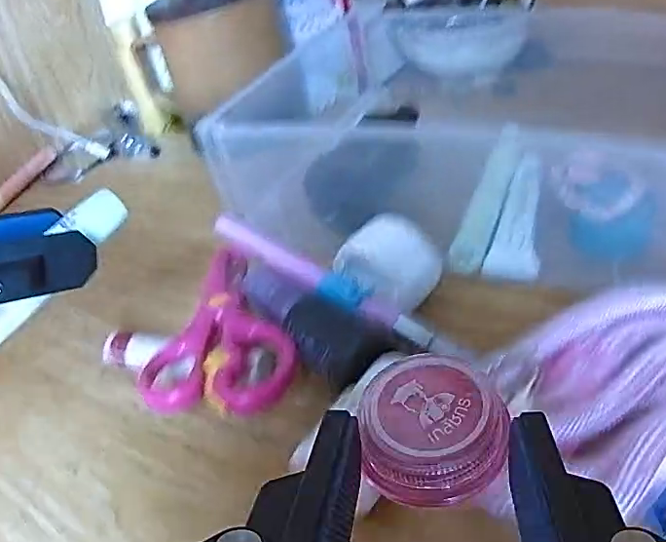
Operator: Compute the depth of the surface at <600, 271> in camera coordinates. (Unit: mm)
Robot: roughly 220 mm
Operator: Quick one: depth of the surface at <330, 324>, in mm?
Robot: roughly 222 mm
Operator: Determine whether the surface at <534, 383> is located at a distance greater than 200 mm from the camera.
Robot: no
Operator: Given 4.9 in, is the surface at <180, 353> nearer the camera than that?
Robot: no
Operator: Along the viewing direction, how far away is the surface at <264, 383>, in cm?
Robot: roughly 21.1 cm
